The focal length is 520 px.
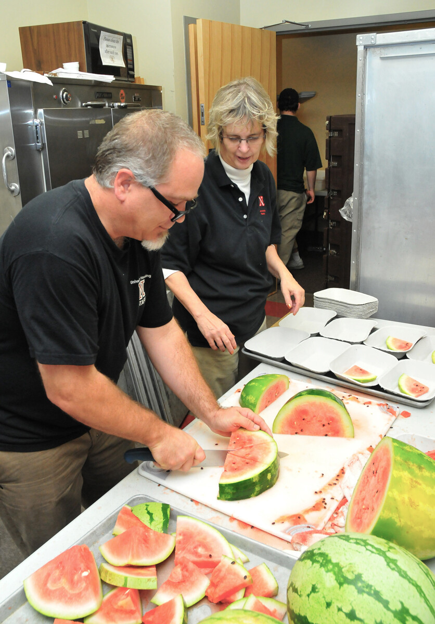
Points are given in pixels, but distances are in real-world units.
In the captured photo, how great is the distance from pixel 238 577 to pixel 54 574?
1.25 ft

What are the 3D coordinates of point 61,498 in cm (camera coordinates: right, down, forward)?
(-47, 57, 158)

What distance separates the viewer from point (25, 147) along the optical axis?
3.43 m

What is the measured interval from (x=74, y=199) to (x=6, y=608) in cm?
90

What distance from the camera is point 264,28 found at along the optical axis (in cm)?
561

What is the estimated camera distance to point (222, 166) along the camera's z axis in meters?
2.20

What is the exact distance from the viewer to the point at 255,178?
7.69 ft

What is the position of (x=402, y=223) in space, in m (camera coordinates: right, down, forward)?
(0.91, -0.44, 2.57)

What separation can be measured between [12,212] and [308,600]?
11.0 ft

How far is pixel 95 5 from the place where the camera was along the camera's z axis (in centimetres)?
503

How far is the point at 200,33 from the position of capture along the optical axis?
4383mm

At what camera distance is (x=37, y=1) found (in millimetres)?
4414

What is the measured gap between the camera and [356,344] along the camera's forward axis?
2.10 meters

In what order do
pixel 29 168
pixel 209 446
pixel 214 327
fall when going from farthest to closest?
pixel 29 168 > pixel 214 327 > pixel 209 446

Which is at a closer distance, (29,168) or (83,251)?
(83,251)

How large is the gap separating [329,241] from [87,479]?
3.49 m

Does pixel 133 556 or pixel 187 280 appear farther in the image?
pixel 187 280

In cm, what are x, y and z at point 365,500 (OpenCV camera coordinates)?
(32, 41, 114)

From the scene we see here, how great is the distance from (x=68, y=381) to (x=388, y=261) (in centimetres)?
195

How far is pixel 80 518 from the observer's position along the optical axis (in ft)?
4.18

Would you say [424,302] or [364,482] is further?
[424,302]

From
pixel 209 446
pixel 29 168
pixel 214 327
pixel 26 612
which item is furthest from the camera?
pixel 29 168

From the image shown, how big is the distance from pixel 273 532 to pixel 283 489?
0.54 feet
